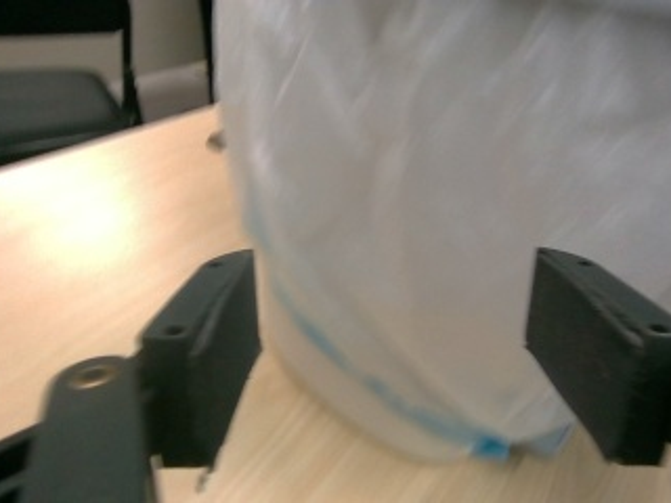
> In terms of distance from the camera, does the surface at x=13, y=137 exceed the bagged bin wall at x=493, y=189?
yes
